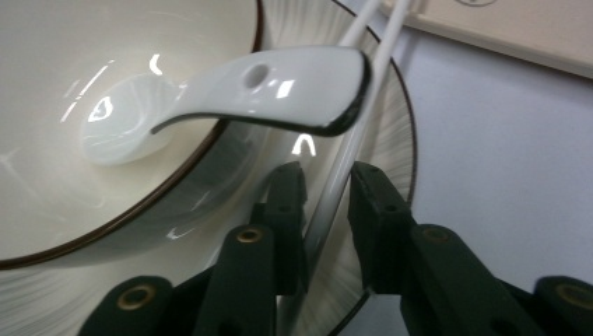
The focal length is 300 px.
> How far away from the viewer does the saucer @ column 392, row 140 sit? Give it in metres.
Maybe 0.138 m.
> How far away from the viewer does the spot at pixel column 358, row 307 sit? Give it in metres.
Maybe 0.107 m.
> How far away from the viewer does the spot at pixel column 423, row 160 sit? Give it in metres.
Maybe 0.135 m.
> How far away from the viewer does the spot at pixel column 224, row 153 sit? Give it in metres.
Maybe 0.075 m.
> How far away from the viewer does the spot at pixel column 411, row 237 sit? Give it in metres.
Maybe 0.068 m.
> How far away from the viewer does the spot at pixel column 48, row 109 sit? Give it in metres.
Maybe 0.121 m.
